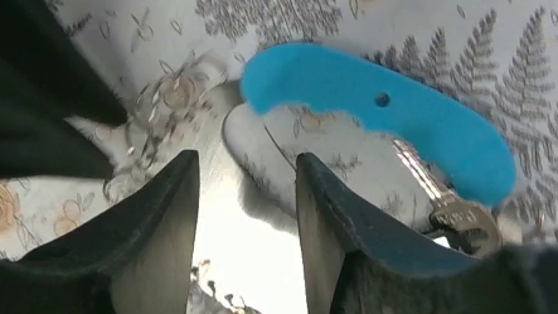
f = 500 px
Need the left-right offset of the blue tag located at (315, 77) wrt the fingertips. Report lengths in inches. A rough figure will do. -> Right 1 in
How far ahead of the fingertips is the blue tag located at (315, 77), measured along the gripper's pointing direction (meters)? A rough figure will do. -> 0.06 m
